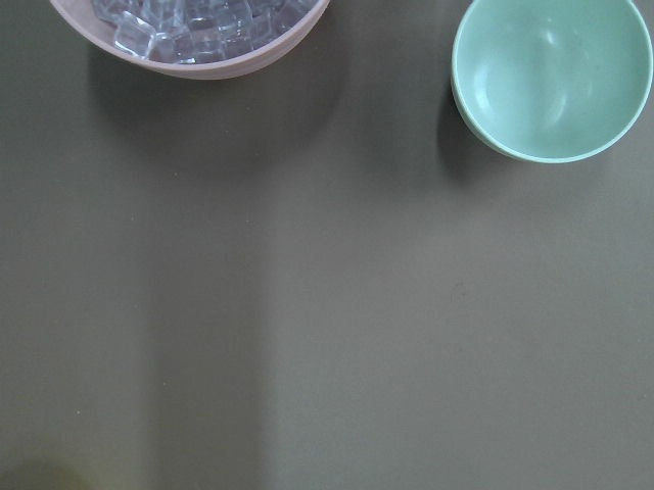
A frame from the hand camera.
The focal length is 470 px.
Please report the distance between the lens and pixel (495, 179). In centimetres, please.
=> 37.6 cm
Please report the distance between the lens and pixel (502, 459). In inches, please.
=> 14.8 in
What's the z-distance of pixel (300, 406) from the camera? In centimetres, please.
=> 37.4 cm
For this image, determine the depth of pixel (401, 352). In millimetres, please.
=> 375 mm
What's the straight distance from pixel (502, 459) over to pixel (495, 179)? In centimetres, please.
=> 22.4 cm
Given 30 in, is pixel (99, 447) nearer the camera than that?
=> Yes
